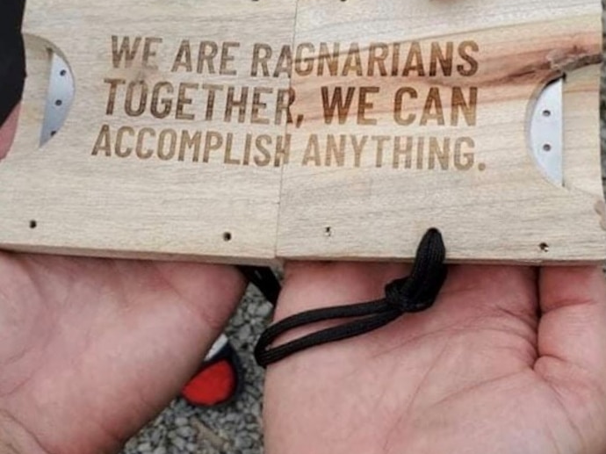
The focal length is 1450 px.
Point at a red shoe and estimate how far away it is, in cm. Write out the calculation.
Location: (216, 378)
Opposite edges: (199, 406), (233, 349)
Size in the image = √((233 - 199)² + (406 - 349)²) = 66 px
True size ≈ 8.0 cm
Distance from the camera = focal length · true size / size in the image = 1450 · 8.0 / 66 = 175.8 cm
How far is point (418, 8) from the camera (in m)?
1.252
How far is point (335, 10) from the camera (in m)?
1.266
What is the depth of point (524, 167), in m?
1.205
